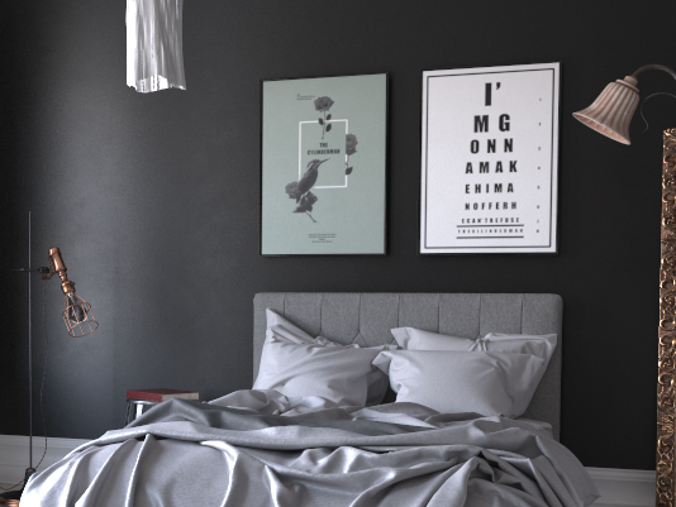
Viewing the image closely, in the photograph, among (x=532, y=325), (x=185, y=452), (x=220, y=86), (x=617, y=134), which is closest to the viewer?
(x=185, y=452)

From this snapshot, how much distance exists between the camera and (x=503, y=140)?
21.5 ft

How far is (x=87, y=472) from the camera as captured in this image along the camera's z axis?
4.28 m

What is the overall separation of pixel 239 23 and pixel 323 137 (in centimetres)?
91

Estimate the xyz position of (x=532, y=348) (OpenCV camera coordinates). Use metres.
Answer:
(1.06, 0.53, 6.28)

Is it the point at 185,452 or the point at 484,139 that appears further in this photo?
the point at 484,139

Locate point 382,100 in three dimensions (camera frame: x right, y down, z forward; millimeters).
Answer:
(254, -890, 6738)

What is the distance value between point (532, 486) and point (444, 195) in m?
2.81

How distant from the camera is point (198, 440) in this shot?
4437mm

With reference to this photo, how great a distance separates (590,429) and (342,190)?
6.49 ft

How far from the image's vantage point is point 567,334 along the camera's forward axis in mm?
6467

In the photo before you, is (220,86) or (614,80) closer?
(614,80)

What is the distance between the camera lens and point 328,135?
6.81 m

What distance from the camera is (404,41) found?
6773mm

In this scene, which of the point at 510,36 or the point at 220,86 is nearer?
the point at 510,36

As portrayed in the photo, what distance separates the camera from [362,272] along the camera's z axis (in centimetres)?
677

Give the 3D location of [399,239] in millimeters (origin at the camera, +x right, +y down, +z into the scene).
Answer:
(356, -78, 6728)

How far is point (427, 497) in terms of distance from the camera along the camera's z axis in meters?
3.87

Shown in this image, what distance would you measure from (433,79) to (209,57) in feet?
4.66

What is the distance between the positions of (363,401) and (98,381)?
2.00 m

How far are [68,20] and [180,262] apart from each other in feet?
5.79

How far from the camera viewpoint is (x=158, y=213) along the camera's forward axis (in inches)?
280

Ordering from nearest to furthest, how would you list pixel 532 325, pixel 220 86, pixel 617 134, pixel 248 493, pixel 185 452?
pixel 248 493 → pixel 185 452 → pixel 617 134 → pixel 532 325 → pixel 220 86
